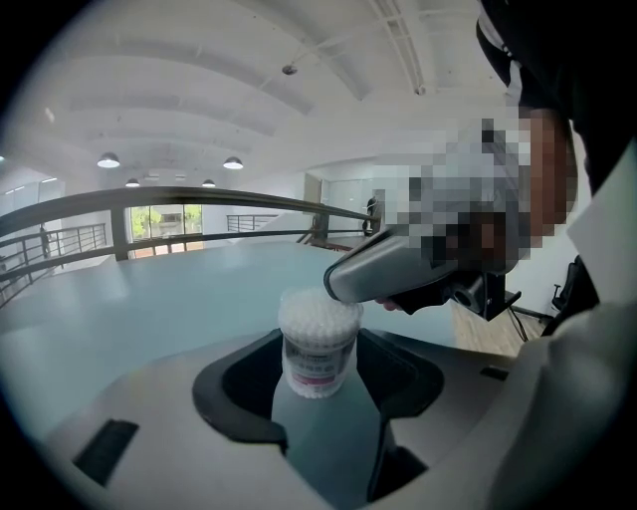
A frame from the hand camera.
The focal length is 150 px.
Operator: I'd like the distance from the camera to the cotton swab container near (x=319, y=343).
Robot: 0.08 m
Operator: What depth does the camera see the surface at (x=319, y=157) at?
Robot: 3.15 m
Operator: Estimate the true distance between the surface at (x=319, y=157) and the cotton swab container near (x=319, y=343).
Robot: 3.87 m
Operator: How far does the camera sit from the surface at (x=340, y=175)?
Robot: 4.58 m
Operator: Which is nearer in depth, the surface at (x=199, y=275) or the surface at (x=325, y=159)?
Robot: the surface at (x=199, y=275)
